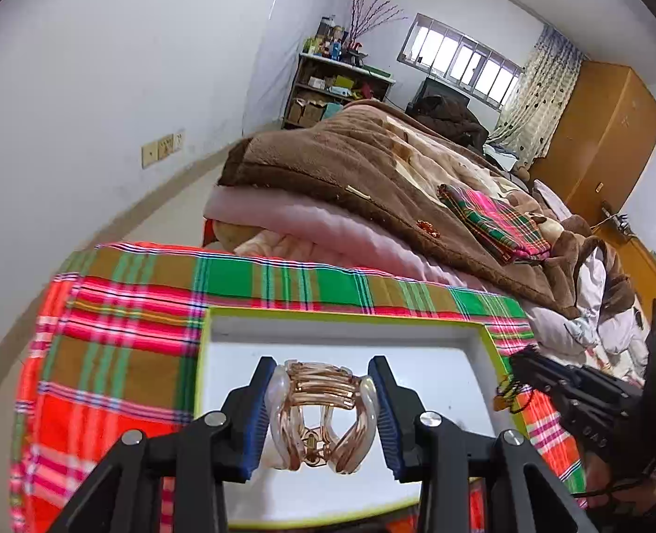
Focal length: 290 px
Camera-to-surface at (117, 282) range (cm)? around 21.2 cm
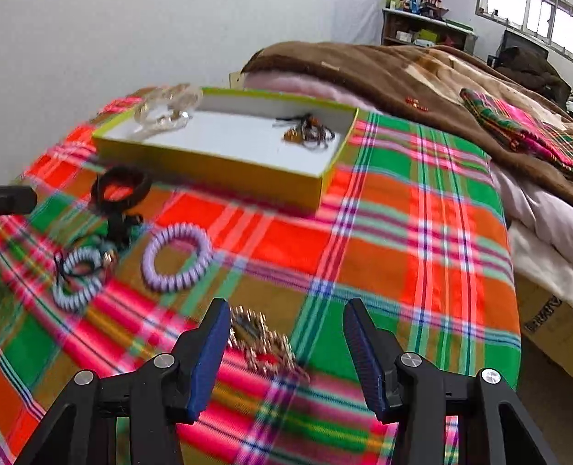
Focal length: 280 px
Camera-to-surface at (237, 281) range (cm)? around 17.3 cm
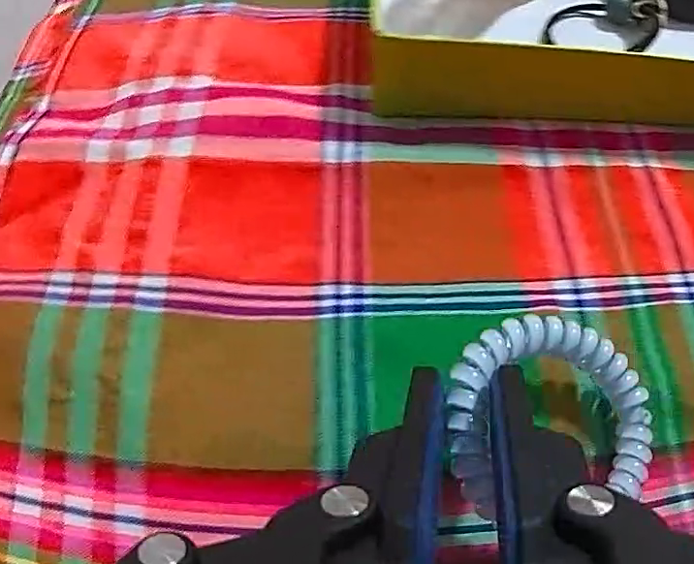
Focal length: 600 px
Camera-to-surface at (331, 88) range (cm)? around 20.3 cm
